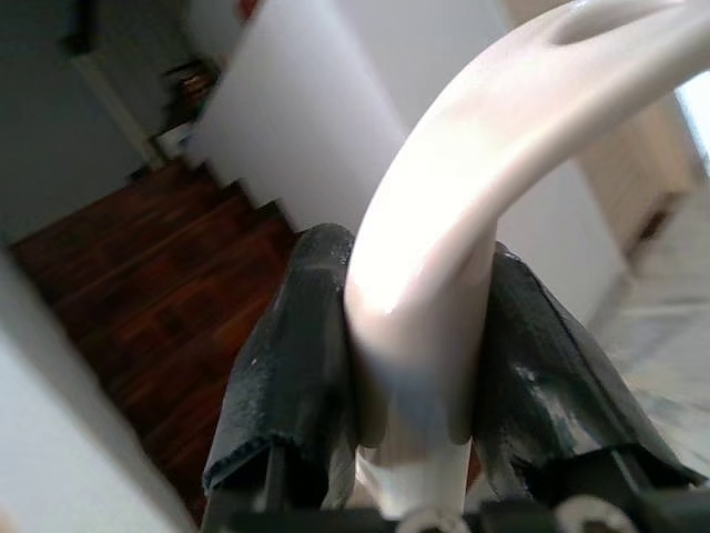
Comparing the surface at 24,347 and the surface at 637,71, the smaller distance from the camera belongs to the surface at 637,71.
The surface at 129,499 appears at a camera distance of 0.79 metres.
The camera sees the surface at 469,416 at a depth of 0.07 metres.
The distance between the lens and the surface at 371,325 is 0.06 metres.
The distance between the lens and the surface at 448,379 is 0.06 metres.
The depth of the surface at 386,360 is 0.06 metres.
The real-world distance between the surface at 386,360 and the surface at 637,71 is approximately 0.05 metres.
